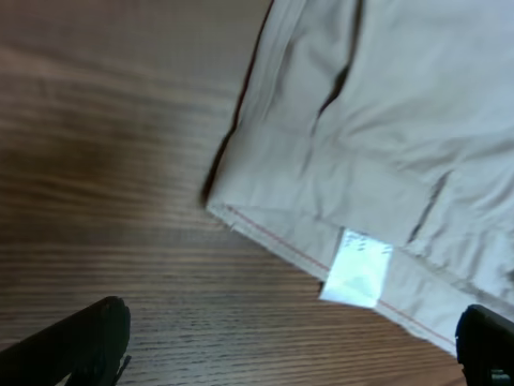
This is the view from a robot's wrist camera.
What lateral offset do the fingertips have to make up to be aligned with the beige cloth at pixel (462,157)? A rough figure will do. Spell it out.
Eleven centimetres to the right.
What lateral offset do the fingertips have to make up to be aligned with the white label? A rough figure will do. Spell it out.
Three centimetres to the right.
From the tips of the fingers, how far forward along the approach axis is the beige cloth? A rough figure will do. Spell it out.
Fifteen centimetres.
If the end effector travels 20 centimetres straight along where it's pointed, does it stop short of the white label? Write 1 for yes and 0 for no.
0
